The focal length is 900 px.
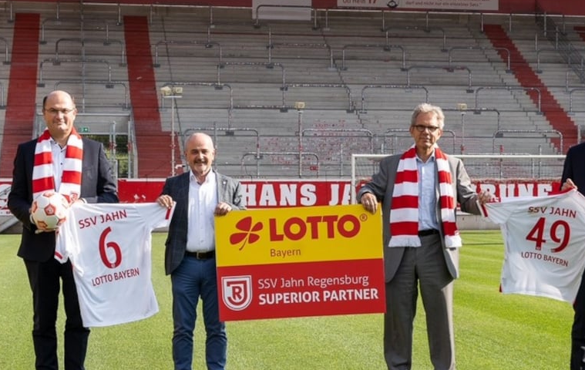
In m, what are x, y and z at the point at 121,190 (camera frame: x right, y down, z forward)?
(-4.52, 0.13, 23.61)

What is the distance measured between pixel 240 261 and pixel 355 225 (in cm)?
89

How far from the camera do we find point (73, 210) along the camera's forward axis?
5.99 metres

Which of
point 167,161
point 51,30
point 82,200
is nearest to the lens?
point 82,200

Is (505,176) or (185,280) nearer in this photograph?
(185,280)

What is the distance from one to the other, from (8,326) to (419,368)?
4.16m

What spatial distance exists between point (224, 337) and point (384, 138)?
20.9 metres

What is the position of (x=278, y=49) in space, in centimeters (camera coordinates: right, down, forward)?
(-49, -475, 3173)

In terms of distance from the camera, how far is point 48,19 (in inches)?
1241

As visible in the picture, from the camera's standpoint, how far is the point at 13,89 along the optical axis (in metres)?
28.1

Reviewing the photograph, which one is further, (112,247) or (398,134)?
(398,134)

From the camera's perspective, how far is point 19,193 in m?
5.92

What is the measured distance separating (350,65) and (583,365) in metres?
26.1

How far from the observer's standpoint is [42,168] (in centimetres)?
585

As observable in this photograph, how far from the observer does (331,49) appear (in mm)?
32185

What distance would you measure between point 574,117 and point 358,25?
28.2 ft

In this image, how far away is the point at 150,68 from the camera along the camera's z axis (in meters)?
30.0

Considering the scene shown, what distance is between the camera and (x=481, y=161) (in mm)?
26856

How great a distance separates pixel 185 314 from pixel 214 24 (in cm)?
2738

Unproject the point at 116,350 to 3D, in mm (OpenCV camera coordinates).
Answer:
(-1522, 1434, 7725)

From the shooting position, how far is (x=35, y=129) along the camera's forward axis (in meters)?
25.7

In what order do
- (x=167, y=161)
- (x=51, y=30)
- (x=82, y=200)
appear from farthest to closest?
1. (x=51, y=30)
2. (x=167, y=161)
3. (x=82, y=200)
